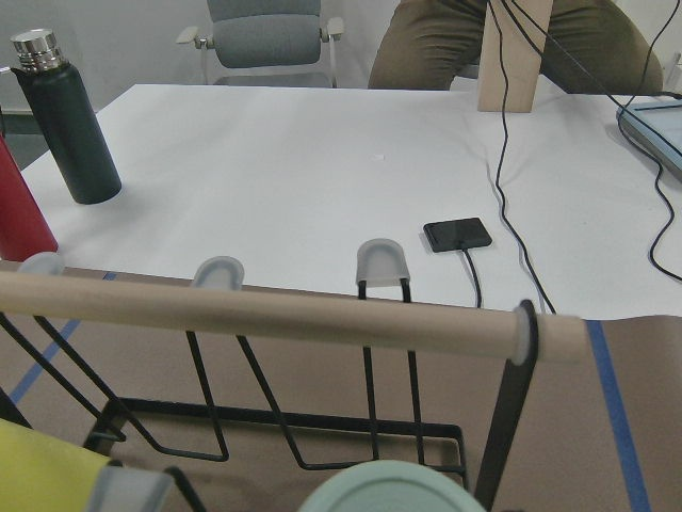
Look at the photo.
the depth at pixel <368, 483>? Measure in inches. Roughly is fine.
Approximately 5 in.
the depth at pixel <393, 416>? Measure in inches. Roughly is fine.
Approximately 13 in.
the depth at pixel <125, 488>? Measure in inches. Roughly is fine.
Approximately 5 in.
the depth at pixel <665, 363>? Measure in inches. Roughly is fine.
Approximately 13 in.
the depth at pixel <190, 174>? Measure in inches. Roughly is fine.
Approximately 30 in.
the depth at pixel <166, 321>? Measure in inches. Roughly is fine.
Approximately 6 in.
